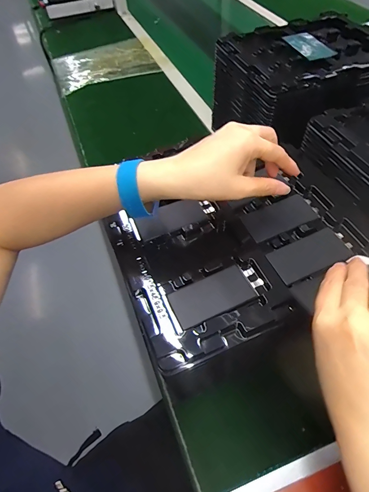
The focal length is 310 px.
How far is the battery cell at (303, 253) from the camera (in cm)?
33.5
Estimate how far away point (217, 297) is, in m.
0.316
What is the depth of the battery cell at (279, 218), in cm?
36.7
